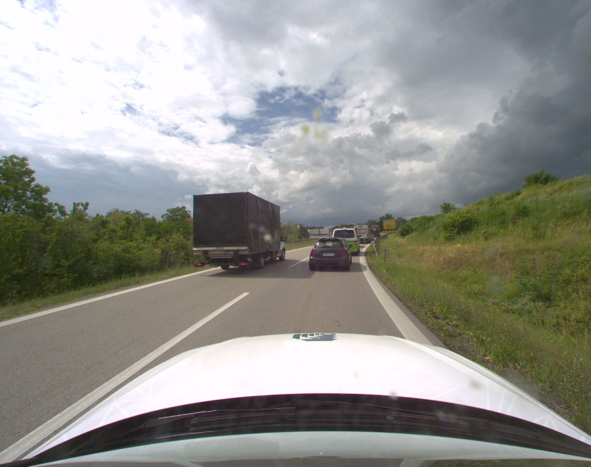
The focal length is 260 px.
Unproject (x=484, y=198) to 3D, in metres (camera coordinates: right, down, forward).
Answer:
(26.10, -4.77, 34.98)

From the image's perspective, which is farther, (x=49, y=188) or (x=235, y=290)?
(x=49, y=188)

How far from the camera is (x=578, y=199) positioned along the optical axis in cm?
1420

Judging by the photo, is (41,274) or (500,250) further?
(41,274)

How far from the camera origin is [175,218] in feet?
234

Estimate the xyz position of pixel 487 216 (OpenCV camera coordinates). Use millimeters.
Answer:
(15154, -1288, 19928)

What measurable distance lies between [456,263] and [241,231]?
8.89m

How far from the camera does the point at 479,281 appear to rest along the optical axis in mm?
7979

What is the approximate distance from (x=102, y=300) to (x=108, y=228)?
15656 mm

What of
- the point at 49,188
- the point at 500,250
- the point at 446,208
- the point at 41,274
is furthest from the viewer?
the point at 446,208

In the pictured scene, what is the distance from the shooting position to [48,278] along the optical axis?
476 inches

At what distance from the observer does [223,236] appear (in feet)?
33.5

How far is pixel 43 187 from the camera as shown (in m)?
17.5

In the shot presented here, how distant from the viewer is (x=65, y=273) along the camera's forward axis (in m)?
13.0

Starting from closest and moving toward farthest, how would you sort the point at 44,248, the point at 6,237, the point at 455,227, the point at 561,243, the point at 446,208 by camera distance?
the point at 561,243 < the point at 6,237 < the point at 44,248 < the point at 455,227 < the point at 446,208

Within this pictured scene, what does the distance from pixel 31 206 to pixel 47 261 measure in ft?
23.0

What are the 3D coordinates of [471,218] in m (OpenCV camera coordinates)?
(14.49, -1.21, 20.91)

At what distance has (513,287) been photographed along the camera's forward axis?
258 inches

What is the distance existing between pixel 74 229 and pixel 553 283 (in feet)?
62.8

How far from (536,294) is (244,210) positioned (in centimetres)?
899

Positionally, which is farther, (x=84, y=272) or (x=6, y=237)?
(x=84, y=272)

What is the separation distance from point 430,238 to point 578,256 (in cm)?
1910

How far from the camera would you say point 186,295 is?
23.5ft
